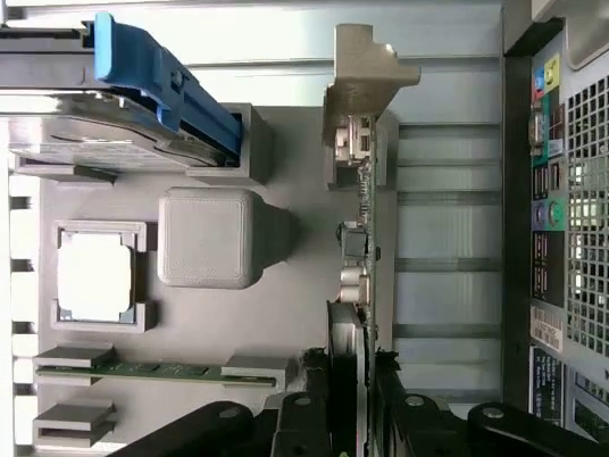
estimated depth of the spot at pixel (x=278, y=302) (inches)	10.4
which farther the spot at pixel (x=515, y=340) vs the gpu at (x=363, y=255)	spot at pixel (x=515, y=340)
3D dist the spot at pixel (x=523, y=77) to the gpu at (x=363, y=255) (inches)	6.3
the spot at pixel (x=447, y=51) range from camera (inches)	10.2
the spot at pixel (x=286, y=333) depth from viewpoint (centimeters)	26.4
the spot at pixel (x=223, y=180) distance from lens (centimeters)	24.0
